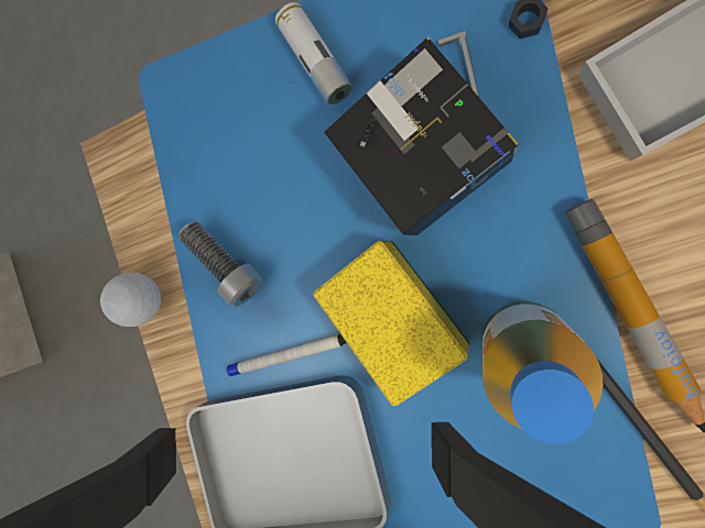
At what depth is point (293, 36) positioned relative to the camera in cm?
30.3

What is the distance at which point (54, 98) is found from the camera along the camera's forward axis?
5.203 feet

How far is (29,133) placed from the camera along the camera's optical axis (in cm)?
162.8

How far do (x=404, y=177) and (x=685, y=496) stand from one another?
0.257 metres

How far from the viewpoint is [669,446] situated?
271 mm

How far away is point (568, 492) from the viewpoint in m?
0.288

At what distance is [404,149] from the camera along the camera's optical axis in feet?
0.815

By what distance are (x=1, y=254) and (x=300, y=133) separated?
6.011 feet

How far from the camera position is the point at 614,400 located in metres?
0.277

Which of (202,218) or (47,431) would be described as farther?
(47,431)

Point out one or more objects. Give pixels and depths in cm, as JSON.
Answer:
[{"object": "marker", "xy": [637, 309], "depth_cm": 25.5}, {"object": "bolt", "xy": [368, 132], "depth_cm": 25.0}, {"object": "box", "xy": [422, 140], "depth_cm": 24.5}, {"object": "sponge", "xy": [392, 321], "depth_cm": 27.6}, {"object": "pen", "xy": [285, 354], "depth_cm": 32.9}, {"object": "bottle", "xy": [540, 373], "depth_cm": 17.7}]

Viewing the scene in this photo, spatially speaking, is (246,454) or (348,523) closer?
(348,523)

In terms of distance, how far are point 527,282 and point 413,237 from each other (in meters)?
0.079

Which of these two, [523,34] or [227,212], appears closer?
[523,34]

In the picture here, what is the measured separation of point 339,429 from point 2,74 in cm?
202.0

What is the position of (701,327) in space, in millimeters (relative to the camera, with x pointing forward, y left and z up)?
(263, -206, -37)

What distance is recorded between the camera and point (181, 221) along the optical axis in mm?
359

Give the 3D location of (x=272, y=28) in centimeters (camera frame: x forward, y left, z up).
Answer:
(32.8, 5.9, 17.4)
